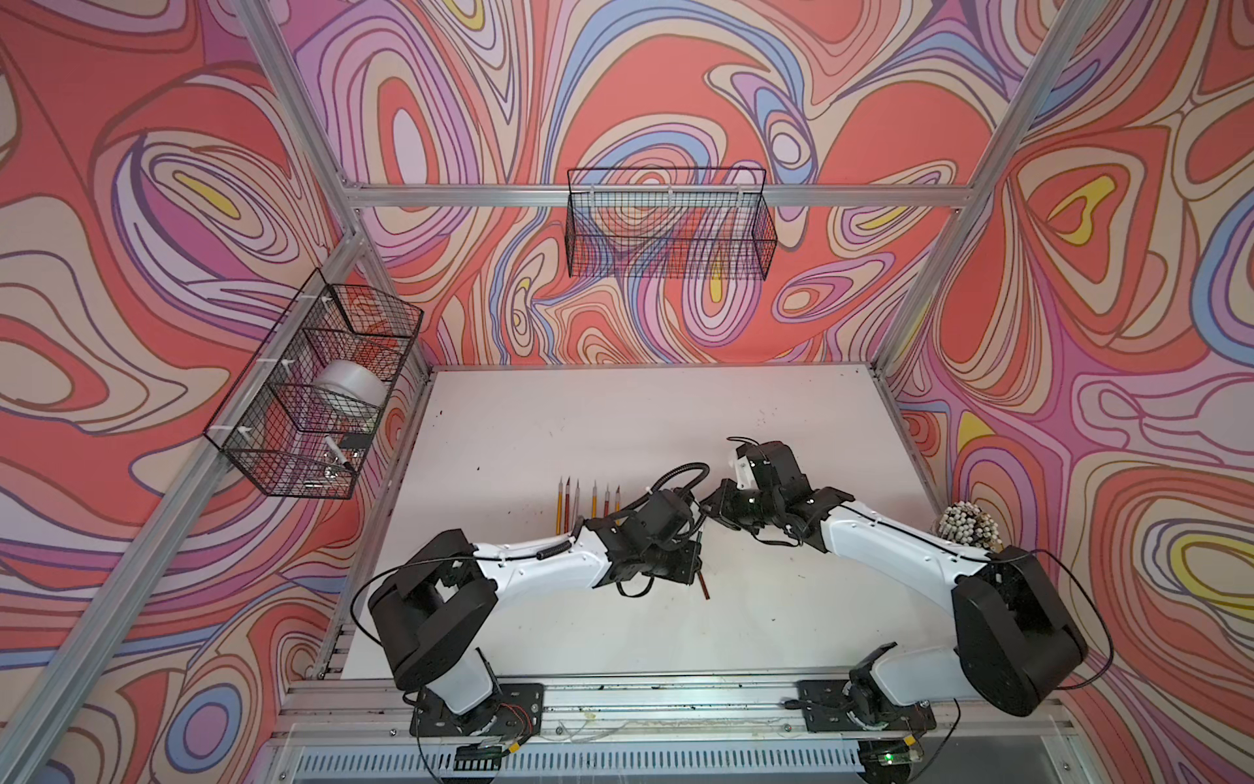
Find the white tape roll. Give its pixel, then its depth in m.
(348, 384), 0.757 m
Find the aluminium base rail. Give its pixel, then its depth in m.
(718, 721), 0.746 m
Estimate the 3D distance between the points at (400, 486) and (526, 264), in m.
0.550
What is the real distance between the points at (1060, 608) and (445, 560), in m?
0.585
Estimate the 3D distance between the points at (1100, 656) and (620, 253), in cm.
103.8
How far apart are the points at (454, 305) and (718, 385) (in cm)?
67.9
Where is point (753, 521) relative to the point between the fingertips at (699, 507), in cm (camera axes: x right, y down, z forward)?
6.8, -0.2, -11.9
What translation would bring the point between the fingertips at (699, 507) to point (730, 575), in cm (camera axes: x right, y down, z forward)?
6.2, 13.2, 2.5
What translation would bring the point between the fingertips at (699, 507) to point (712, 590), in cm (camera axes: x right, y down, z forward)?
2.6, 15.6, 1.4
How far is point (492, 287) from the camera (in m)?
1.094
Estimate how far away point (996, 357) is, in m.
0.868
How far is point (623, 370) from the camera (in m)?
1.255
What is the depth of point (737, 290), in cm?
110.7
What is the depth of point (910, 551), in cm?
51.5
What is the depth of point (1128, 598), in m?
0.647
